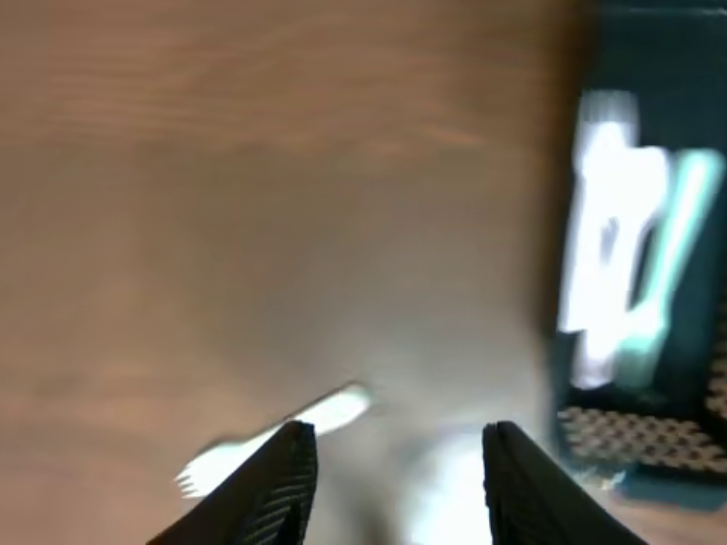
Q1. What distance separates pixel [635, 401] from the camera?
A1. 12.7 in

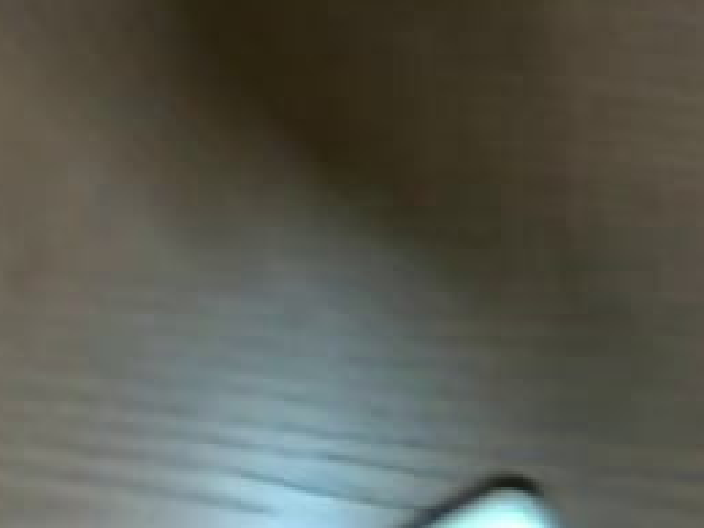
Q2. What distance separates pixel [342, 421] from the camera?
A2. 8.6 in

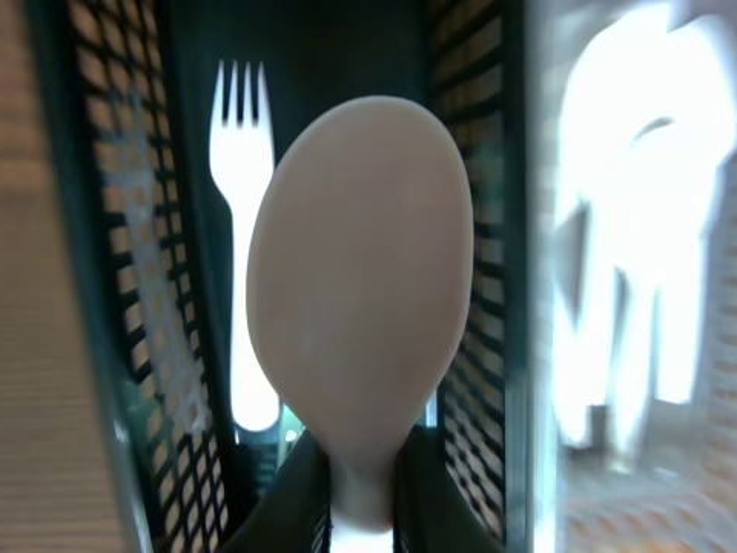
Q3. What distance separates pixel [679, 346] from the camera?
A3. 9.5 in

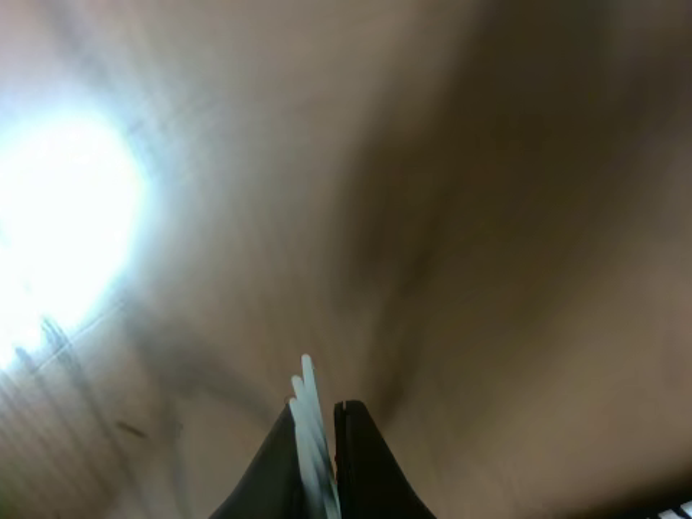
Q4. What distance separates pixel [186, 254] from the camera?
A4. 7.0 in

